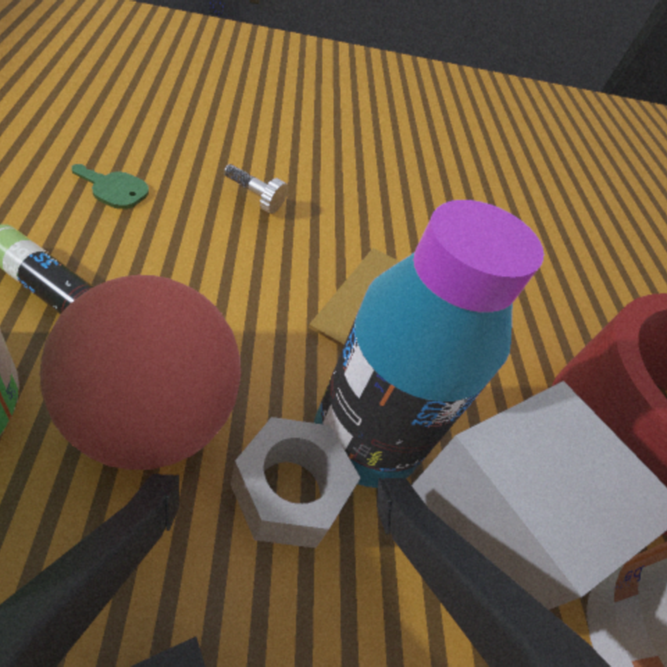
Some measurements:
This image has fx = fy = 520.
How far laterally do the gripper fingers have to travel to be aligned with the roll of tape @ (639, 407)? 5.3 inches right
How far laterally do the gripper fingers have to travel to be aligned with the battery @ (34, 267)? 4.2 inches left
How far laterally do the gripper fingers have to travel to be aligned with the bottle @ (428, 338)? 1.6 inches right
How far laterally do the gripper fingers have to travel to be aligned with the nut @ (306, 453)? 0.4 inches right
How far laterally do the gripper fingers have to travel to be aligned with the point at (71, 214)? 4.3 inches left
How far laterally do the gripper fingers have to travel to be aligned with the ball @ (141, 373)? 1.5 inches left
